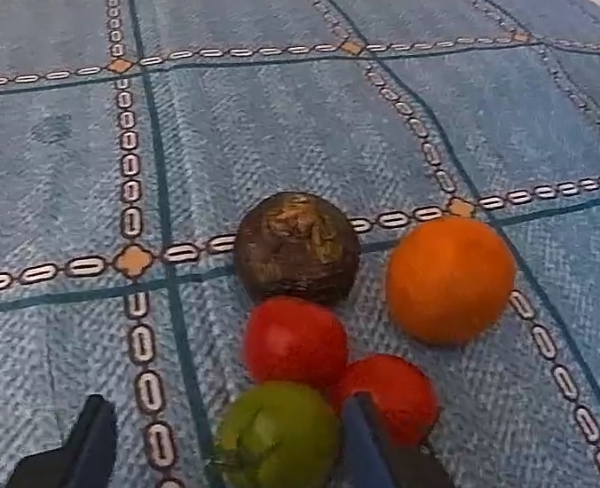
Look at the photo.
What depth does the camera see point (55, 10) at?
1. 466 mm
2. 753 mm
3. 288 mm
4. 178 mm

3

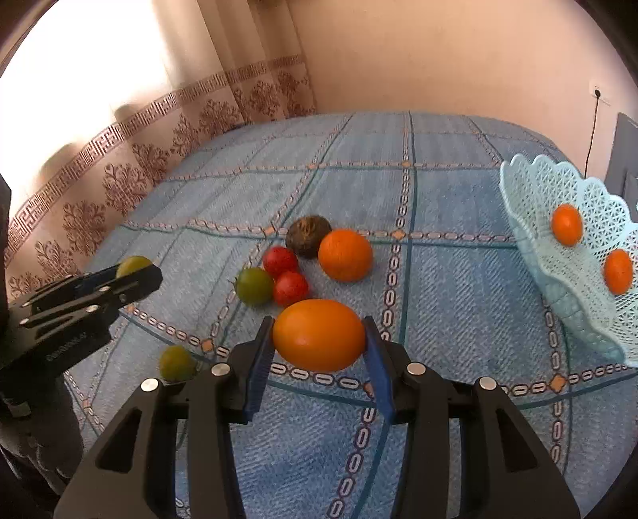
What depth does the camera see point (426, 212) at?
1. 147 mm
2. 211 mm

2

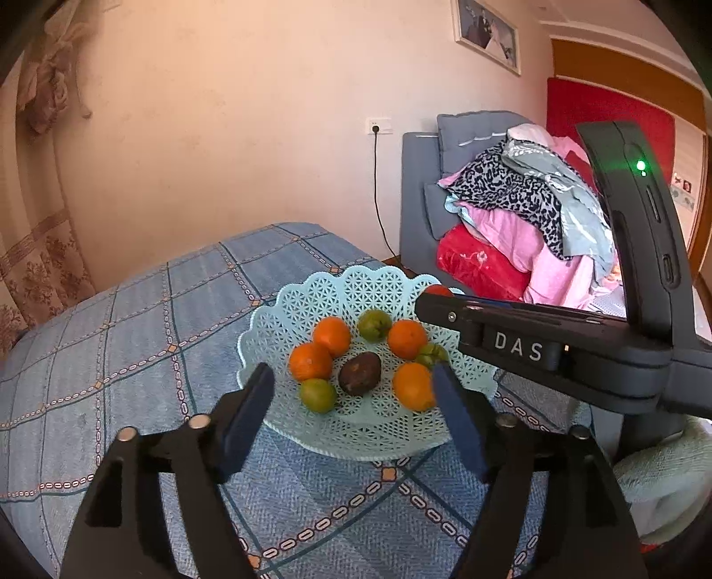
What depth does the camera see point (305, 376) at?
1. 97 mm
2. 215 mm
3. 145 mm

2

